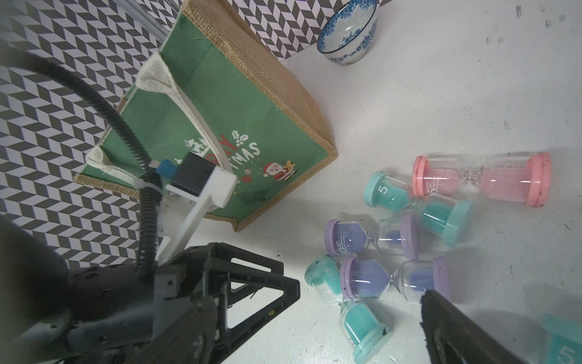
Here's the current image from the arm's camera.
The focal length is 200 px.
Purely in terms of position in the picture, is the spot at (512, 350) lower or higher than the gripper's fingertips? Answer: The spot at (512, 350) is lower in the picture.
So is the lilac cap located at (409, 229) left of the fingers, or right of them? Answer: To reach the lilac cap located at (409, 229), the hand has to go right.
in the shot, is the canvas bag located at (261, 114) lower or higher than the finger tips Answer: The canvas bag located at (261, 114) is higher in the shot.
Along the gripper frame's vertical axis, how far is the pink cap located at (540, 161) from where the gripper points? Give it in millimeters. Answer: The TCP, moving up or down in the tool frame to center on the pink cap located at (540, 161), needs to go 35 millimeters up.
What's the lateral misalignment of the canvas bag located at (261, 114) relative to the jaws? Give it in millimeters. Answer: The lateral shift required before the jaws line up with the canvas bag located at (261, 114) is 58 millimeters left.
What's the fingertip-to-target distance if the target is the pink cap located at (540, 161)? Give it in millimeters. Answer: The separation between the fingertips and the pink cap located at (540, 161) measures 217 millimeters.
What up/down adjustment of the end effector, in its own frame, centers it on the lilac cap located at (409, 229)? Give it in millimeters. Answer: In the gripper's own frame, the vertical correction needed to align with the lilac cap located at (409, 229) is 34 millimeters down.
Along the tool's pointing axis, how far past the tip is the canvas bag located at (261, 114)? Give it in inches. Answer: Looking down the gripper's axis, the fingertips are behind the canvas bag located at (261, 114) by 8.1 inches.
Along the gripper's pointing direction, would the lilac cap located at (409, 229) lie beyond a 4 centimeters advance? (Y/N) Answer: Y
